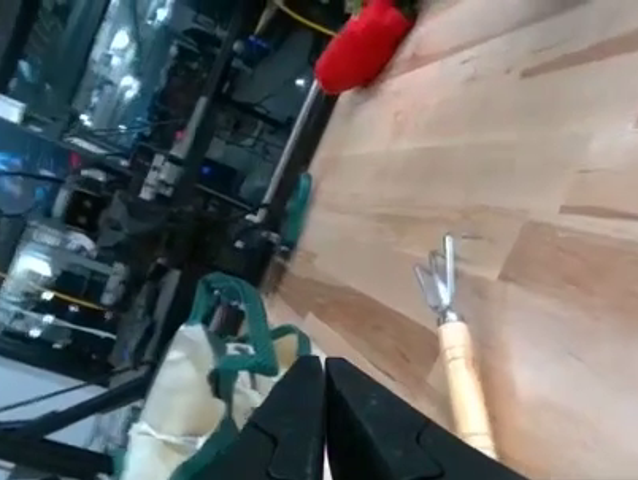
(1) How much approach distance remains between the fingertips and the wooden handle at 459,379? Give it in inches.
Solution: Roughly 5.6 inches.
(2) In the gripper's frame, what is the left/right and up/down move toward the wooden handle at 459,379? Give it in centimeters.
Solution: Right: 8.5 centimeters / down: 8.7 centimeters.
